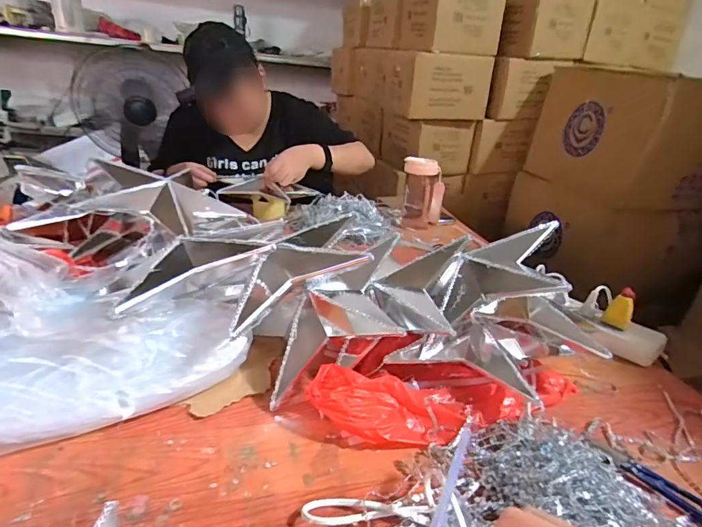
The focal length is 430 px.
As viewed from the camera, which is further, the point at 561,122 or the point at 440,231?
the point at 561,122

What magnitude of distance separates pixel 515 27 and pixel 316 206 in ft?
5.380

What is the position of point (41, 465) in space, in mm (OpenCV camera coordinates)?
(-281, 184, 396)

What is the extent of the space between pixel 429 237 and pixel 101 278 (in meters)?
0.835

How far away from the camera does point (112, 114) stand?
183.1 cm

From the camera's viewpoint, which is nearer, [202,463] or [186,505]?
[186,505]

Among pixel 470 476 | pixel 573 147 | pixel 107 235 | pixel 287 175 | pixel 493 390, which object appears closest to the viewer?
pixel 470 476

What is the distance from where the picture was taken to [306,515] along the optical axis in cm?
35.0

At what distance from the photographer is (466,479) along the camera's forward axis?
0.393 metres

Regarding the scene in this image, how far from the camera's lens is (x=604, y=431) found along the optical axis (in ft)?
1.593

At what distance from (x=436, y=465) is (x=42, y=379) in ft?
1.263

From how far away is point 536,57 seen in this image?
82.11 inches

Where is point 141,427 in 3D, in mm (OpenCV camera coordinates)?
(-214, 168, 445)

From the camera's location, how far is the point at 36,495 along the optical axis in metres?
0.367

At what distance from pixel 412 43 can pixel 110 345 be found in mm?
2031

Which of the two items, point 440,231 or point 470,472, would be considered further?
point 440,231

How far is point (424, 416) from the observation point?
1.522 feet

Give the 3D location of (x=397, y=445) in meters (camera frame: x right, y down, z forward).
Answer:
(0.048, 0.185, 0.436)

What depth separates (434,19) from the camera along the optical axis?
187.4cm

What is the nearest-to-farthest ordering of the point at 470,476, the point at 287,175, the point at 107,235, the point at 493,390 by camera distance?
the point at 470,476, the point at 493,390, the point at 107,235, the point at 287,175

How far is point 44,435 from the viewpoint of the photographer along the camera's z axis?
0.393 meters

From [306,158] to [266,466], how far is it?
3.017ft

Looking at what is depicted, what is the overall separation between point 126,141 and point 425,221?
54.96 inches
